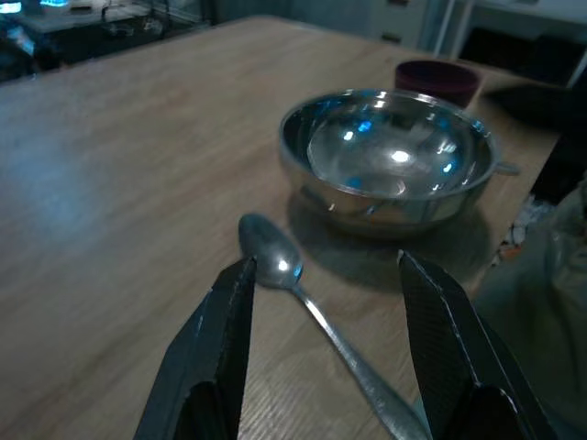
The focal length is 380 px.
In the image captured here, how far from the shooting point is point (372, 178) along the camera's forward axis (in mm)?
313

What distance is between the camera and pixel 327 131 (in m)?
0.33

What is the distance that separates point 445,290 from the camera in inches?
3.28

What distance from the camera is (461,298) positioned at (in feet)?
0.26

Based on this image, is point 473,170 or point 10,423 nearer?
point 10,423

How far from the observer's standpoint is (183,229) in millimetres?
290

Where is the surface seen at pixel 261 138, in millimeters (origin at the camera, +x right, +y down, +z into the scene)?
(-40, -87, 404)

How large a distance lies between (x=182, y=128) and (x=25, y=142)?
16.2 cm

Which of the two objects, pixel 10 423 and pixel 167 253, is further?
pixel 167 253

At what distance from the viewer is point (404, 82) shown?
408mm

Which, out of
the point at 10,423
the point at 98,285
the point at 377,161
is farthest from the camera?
the point at 377,161

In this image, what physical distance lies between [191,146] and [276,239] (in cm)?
17.7

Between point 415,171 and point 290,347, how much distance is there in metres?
0.18

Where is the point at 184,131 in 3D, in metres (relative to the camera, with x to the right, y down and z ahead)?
(-0.127, -0.098, 0.416)

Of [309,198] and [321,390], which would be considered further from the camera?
[309,198]

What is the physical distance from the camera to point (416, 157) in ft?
1.05

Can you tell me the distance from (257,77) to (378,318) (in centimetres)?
42.9

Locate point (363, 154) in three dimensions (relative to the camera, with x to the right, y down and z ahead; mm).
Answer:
(56, -56, 325)

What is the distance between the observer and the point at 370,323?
22.8cm

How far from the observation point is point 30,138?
1.315 feet

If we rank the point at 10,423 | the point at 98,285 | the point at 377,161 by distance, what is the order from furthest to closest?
1. the point at 377,161
2. the point at 98,285
3. the point at 10,423

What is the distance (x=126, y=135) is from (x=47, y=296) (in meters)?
0.22

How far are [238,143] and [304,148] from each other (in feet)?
0.37
